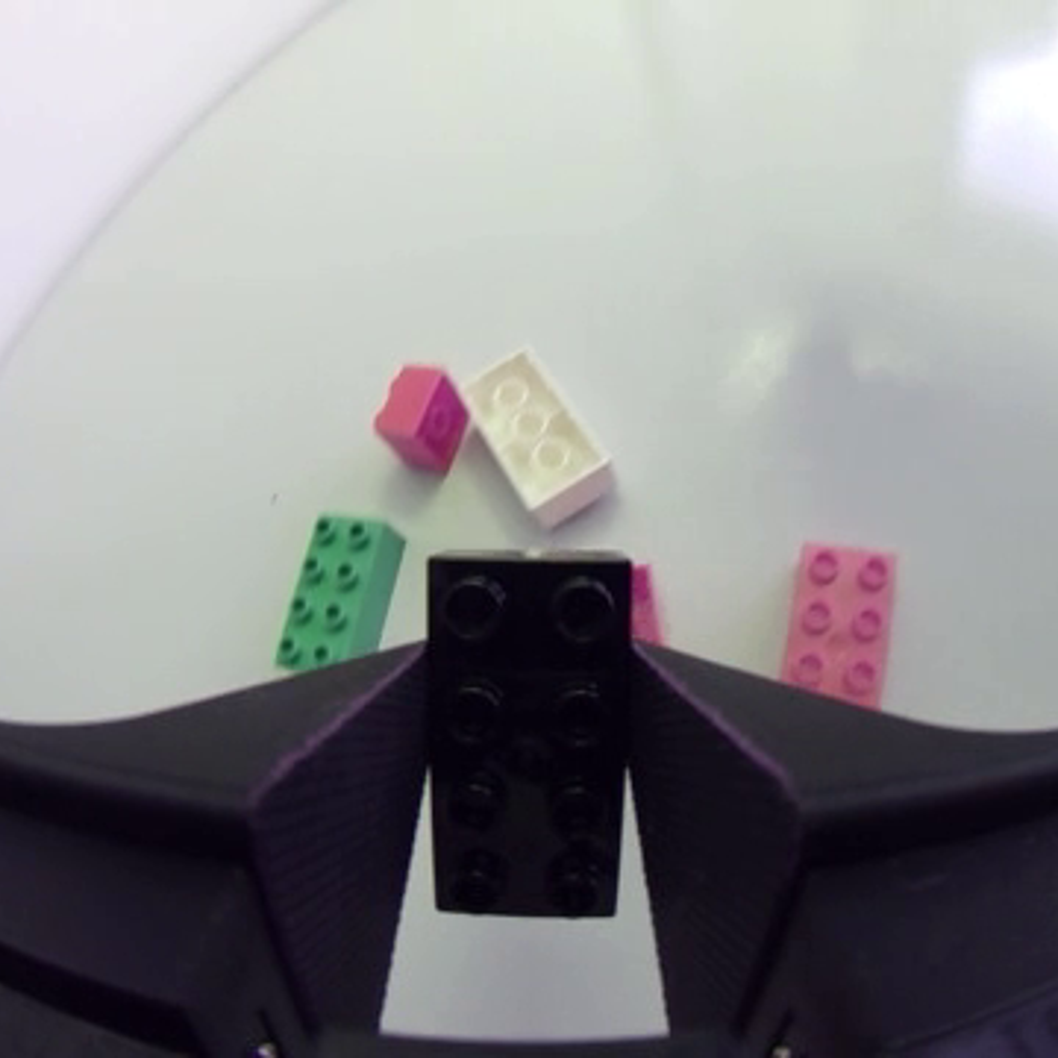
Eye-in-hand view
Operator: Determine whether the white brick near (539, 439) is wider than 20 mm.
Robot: Yes
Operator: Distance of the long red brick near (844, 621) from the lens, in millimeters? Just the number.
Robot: 174
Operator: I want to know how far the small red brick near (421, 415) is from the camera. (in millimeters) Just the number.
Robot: 243
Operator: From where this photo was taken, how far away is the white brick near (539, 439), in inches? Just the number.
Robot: 9.2
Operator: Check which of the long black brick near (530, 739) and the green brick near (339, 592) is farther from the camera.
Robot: green brick
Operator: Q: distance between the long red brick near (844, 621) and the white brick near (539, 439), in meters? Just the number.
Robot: 0.119
